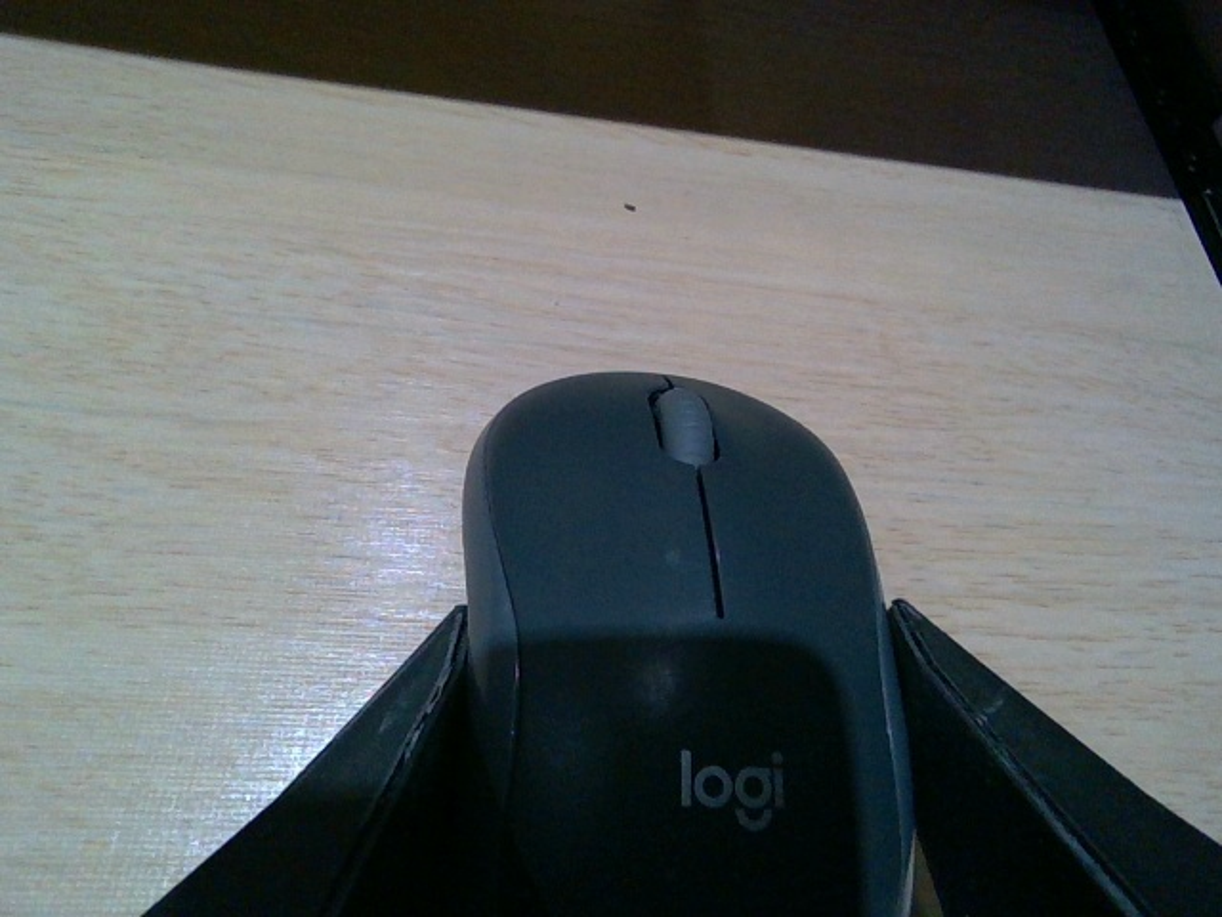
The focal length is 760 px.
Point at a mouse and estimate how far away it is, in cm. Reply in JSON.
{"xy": [690, 744], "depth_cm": 7.5}
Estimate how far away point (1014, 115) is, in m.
0.195
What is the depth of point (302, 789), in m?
0.066
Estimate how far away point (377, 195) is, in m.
0.150
